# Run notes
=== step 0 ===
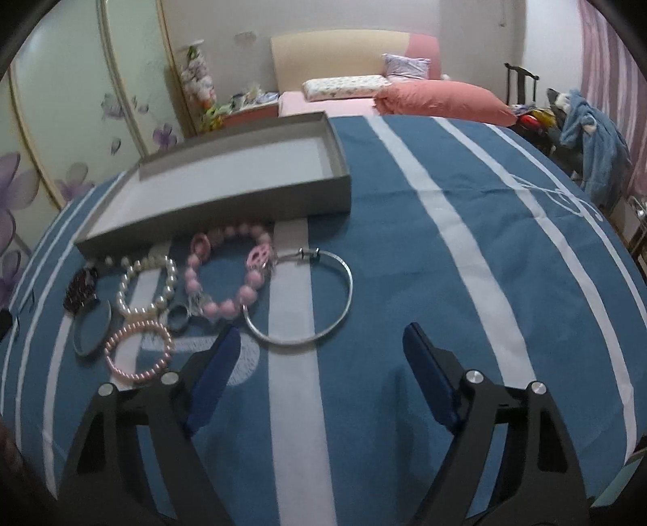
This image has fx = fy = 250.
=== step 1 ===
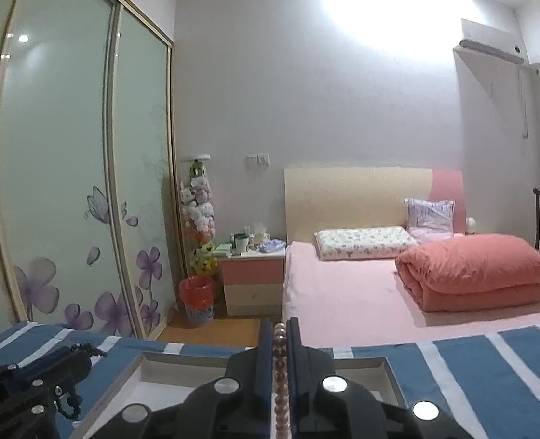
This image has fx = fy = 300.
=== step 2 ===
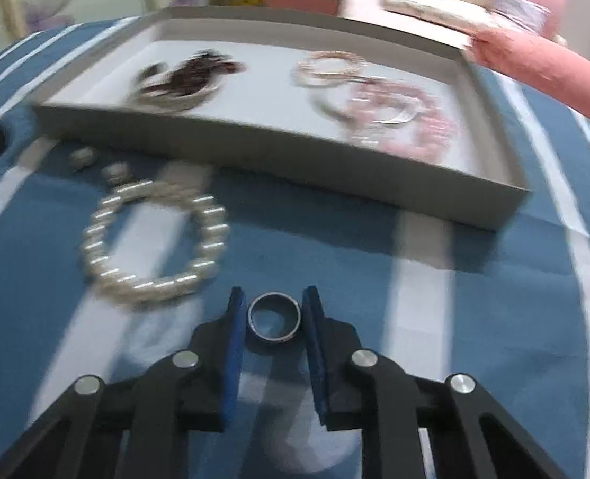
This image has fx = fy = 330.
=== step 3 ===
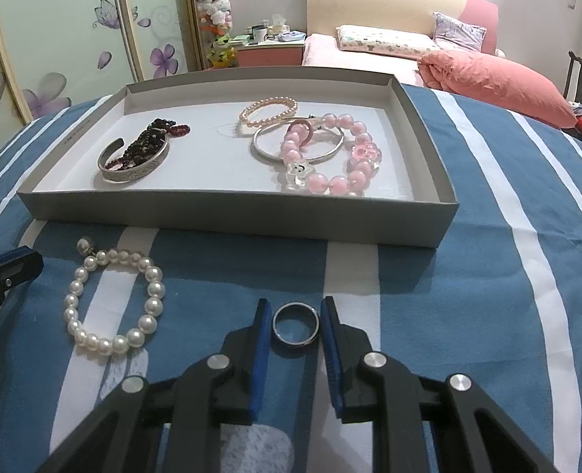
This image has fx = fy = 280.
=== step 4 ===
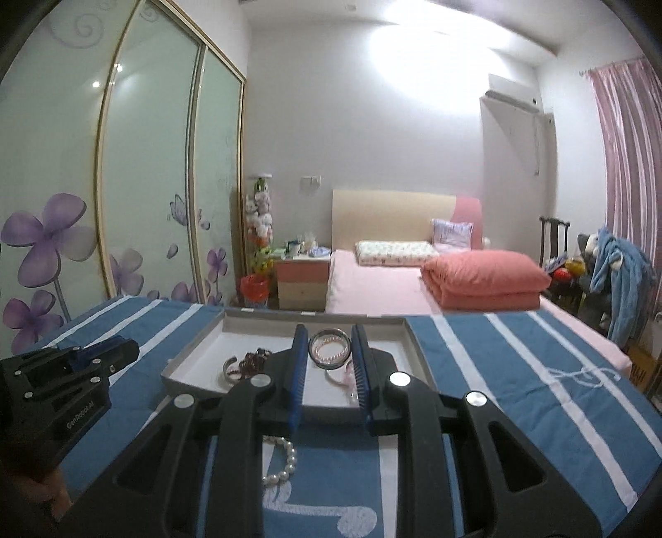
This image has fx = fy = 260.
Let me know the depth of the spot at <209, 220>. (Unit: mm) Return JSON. {"value_mm": 1701}
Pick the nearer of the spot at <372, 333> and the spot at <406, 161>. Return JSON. {"value": "spot at <372, 333>"}
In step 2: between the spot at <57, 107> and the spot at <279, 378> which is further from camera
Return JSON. {"value": "spot at <57, 107>"}
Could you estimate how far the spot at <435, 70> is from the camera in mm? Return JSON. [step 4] {"value_mm": 1825}
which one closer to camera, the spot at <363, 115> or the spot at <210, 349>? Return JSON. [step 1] {"value": "spot at <210, 349>"}
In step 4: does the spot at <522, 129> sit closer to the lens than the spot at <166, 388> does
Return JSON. {"value": false}
